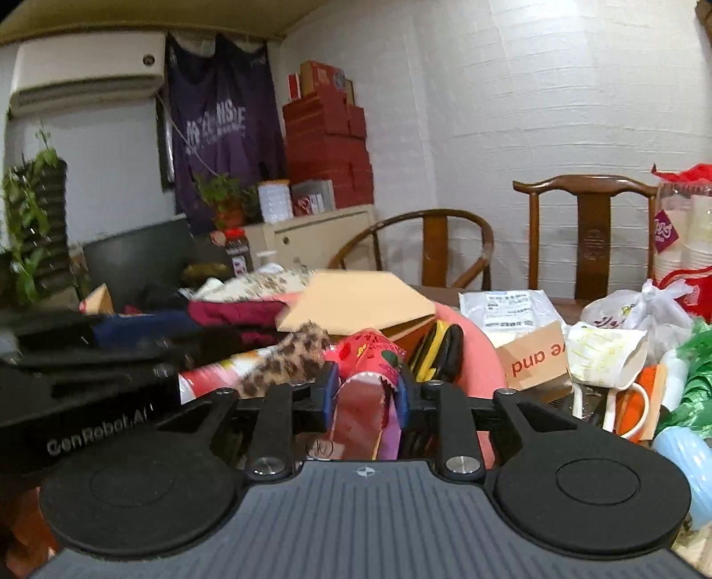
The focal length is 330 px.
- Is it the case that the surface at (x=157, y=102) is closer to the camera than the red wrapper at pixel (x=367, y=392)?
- no
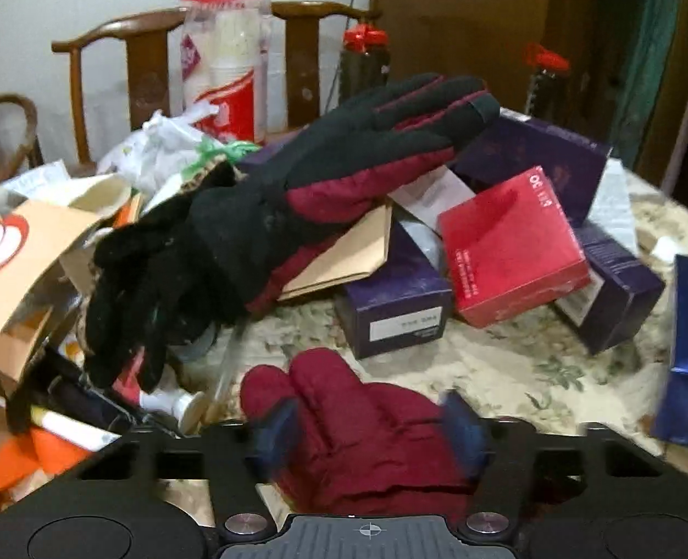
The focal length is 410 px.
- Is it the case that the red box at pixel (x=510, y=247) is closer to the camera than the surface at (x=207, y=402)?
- no
